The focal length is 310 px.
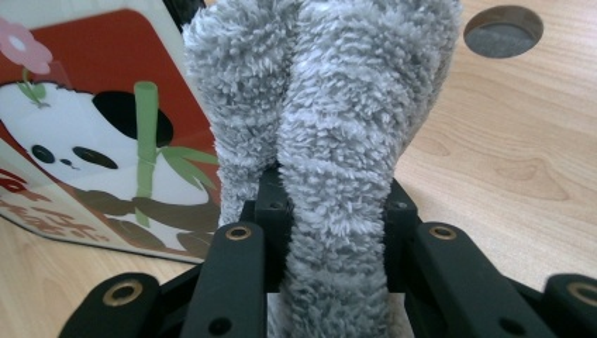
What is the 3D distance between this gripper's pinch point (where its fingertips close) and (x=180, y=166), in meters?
0.07

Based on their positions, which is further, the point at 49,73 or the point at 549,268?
the point at 549,268

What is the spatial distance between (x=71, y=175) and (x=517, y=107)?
0.28 m

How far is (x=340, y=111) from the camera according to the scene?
7.4 centimetres

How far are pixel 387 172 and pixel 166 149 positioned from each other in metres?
0.09

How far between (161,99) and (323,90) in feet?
0.21

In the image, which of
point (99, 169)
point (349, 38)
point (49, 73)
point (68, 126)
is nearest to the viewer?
point (349, 38)

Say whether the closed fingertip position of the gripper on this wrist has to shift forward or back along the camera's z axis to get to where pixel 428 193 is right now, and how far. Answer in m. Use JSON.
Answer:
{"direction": "forward", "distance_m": 0.088}

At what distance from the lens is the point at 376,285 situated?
0.07 metres

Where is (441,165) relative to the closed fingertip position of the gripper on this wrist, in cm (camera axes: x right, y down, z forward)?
(8.7, -0.9, 9.2)

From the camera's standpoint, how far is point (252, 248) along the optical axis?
0.218ft

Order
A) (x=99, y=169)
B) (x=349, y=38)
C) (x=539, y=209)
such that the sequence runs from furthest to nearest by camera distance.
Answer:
1. (x=539, y=209)
2. (x=99, y=169)
3. (x=349, y=38)

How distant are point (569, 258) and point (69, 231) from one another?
352 mm

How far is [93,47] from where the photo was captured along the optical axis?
9.4cm

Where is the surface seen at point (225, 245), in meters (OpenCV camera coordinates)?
(-0.016, 0.017, 0.067)

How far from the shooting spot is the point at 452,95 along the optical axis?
220 millimetres

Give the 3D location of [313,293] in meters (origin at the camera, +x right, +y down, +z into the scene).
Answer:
(0.004, 0.031, 0.076)

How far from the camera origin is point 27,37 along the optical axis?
9.5 cm

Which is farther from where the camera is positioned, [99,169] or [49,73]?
[99,169]

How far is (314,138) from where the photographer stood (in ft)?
0.25

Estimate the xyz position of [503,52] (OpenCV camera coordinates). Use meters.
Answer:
(0.148, -0.084, 0.219)

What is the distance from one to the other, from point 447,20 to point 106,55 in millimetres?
99

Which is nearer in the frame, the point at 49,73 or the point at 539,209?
the point at 49,73

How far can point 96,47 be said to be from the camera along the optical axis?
0.307ft

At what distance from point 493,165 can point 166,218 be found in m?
0.21

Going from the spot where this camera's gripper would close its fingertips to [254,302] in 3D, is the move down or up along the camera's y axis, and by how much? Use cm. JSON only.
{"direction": "down", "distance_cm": 1.6}

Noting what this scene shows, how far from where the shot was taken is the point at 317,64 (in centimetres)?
7.5
